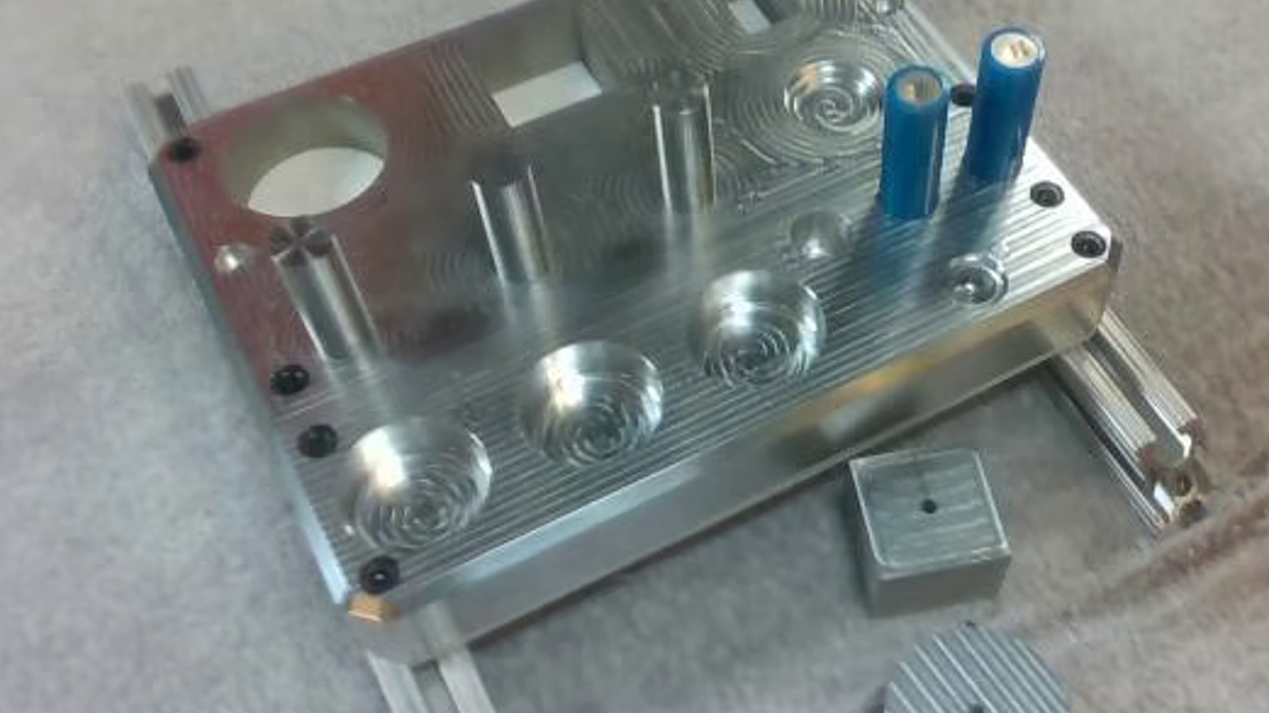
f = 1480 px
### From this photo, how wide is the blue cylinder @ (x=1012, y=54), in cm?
~1.7 cm

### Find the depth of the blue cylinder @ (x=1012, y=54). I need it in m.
~0.417 m

